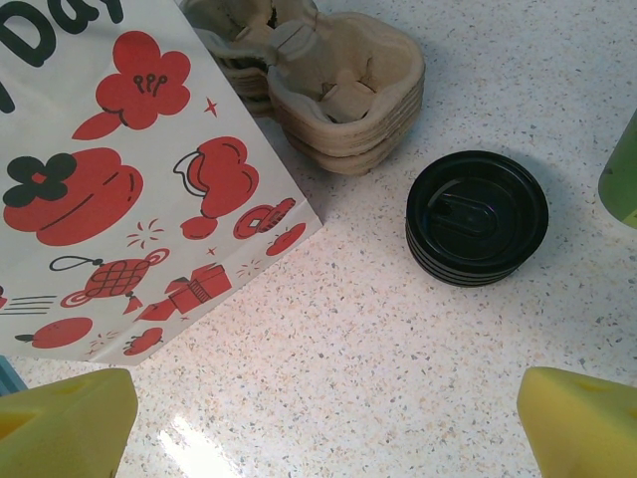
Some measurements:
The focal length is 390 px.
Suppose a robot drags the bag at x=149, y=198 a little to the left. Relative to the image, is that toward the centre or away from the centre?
away from the centre

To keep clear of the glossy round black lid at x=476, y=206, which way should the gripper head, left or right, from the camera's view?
left

